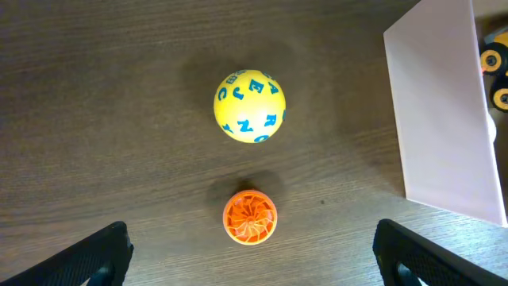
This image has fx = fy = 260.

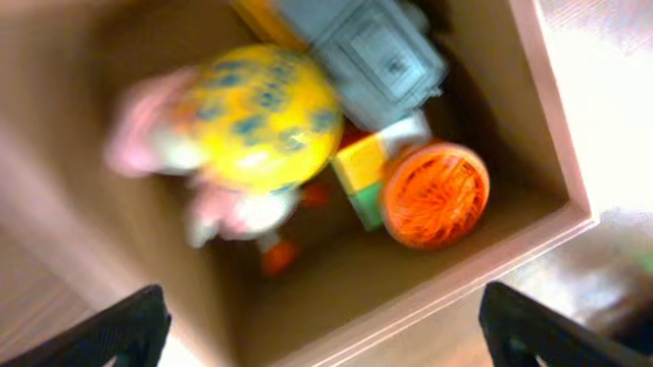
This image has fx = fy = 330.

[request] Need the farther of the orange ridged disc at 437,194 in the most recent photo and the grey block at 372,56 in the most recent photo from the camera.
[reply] The orange ridged disc.
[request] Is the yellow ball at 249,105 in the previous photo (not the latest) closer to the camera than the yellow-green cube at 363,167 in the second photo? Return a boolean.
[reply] False
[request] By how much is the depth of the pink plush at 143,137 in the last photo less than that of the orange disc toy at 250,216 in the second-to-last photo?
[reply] 7.9 centimetres.
